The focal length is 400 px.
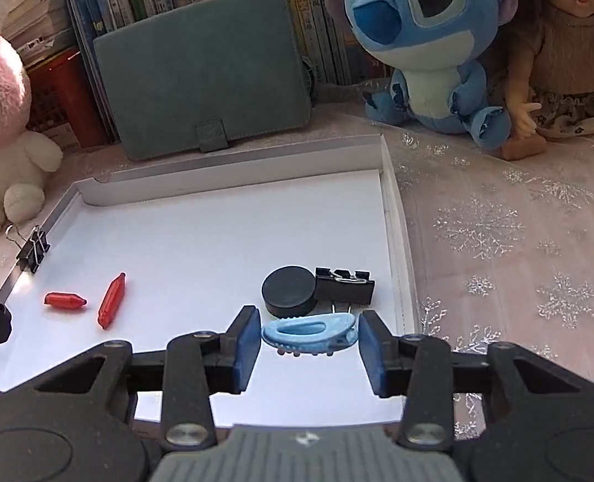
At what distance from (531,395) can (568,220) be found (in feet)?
0.801

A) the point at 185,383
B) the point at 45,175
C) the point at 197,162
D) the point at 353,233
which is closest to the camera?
the point at 185,383

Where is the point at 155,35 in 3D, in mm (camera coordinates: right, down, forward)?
(-145, -205, 361)

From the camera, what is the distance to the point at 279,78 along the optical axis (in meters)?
0.376

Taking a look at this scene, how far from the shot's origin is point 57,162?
421 mm

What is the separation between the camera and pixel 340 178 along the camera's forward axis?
1.073 ft

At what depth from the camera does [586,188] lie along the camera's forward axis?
265 mm

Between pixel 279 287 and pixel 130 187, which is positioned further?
pixel 130 187

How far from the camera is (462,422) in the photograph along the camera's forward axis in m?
0.170

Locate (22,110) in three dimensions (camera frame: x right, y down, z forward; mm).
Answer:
(-310, -141, 369)

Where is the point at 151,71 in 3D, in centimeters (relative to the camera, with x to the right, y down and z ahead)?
(-15.2, -17.3, 37.9)

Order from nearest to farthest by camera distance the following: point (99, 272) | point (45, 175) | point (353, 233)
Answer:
point (353, 233) → point (99, 272) → point (45, 175)

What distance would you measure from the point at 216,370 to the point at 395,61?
0.309m

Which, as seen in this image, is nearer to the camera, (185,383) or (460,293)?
(185,383)

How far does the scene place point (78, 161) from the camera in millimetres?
466

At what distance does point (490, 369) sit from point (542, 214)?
229mm

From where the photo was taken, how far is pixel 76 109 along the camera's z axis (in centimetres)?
45.1

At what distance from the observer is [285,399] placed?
0.670 ft

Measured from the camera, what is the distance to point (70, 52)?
408 millimetres

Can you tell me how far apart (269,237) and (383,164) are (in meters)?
0.110

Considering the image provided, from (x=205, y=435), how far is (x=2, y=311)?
19.8 centimetres

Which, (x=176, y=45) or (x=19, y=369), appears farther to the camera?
(x=176, y=45)

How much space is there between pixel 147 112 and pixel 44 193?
6.84 inches
